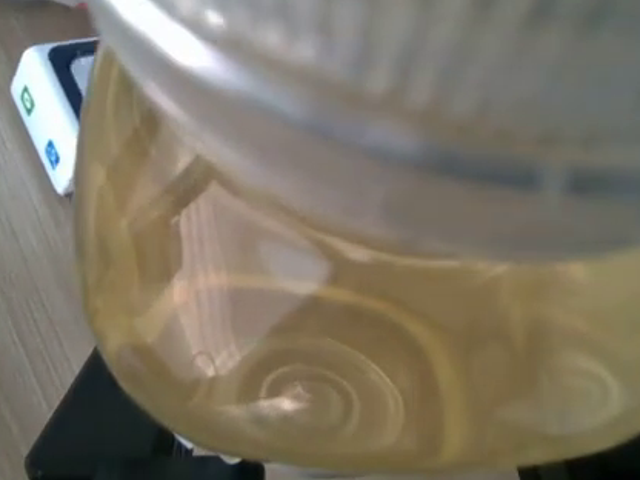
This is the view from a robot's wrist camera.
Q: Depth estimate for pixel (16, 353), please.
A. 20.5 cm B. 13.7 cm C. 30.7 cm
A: C
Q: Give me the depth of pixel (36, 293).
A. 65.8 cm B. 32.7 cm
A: B
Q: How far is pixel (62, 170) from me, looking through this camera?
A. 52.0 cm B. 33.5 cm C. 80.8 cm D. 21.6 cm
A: B
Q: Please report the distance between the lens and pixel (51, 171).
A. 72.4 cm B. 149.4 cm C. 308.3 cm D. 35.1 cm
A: D
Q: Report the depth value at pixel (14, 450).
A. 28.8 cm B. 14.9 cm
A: A
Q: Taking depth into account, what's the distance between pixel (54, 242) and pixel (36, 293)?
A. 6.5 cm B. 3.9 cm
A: B
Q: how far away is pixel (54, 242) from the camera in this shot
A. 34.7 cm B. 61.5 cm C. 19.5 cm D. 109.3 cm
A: A
